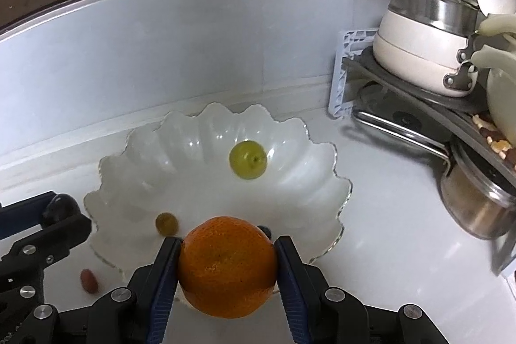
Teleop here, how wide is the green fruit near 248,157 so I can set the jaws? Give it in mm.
Looks like 47 mm.
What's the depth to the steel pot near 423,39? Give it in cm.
It's about 24.6 cm away.
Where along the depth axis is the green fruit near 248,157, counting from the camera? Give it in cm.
Around 33.5 cm.
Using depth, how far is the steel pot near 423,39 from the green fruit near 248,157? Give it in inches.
Straight line: 10.9 in.
